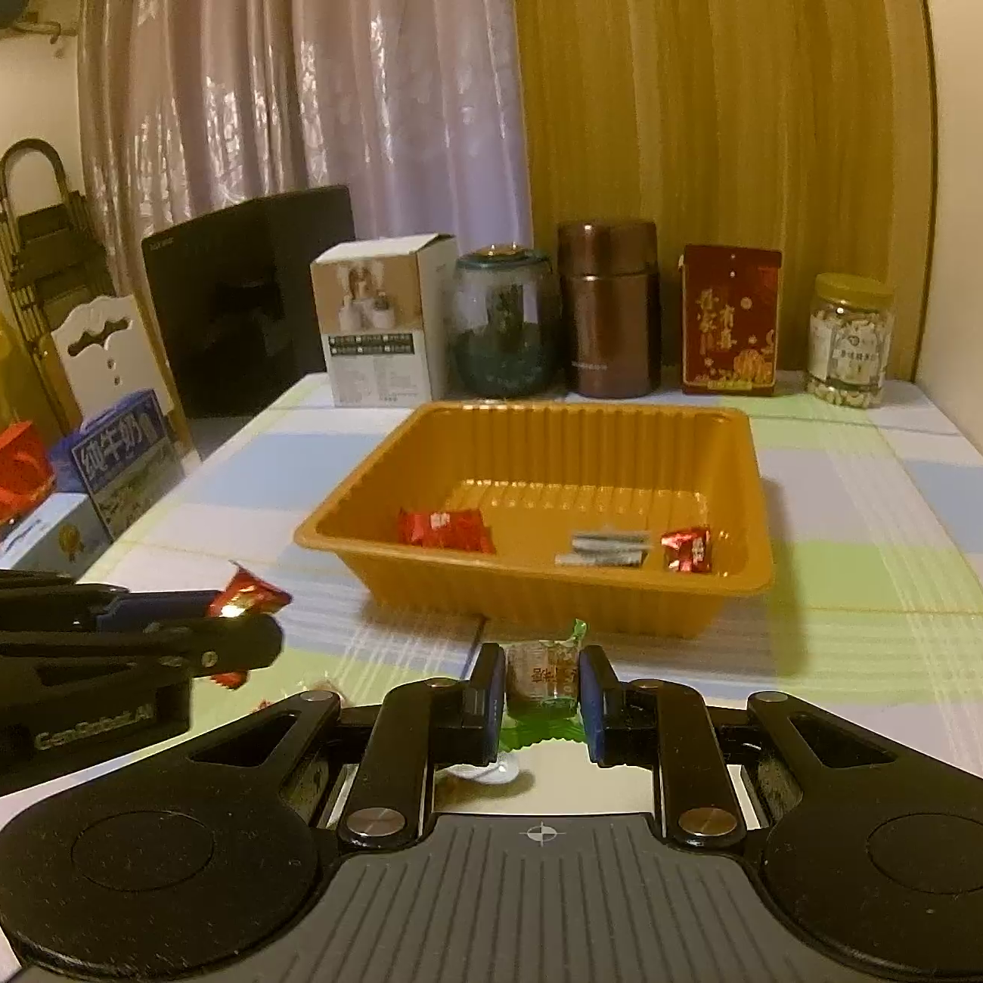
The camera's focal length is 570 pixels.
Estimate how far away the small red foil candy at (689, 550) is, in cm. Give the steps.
Actual size: about 3.0 cm
Edge pixels: (665, 551), (711, 550)
Apparent size = sqrt((711 - 665)^2 + (551 - 550)^2) = 46 px
Depth = focal length * actual size / apparent size = 570 * 3.0 / 46 = 37.2 cm
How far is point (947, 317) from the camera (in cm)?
52.3
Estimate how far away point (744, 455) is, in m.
0.360
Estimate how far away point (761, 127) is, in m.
0.494
